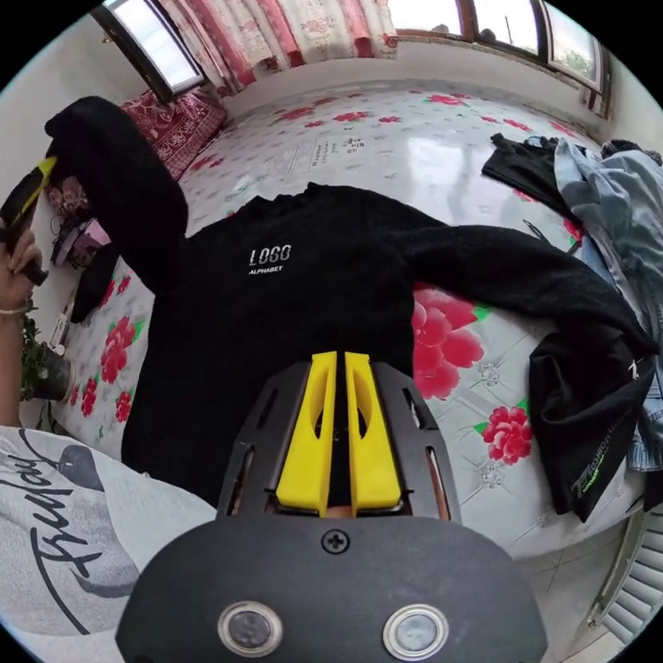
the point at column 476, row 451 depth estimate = 270mm
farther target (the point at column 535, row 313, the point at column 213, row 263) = The point at column 213, row 263
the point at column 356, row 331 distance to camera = 367mm
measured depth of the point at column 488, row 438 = 273mm
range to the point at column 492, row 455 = 261mm
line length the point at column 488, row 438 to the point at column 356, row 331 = 262mm
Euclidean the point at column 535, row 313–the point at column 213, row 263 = 703mm
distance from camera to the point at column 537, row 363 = 274mm
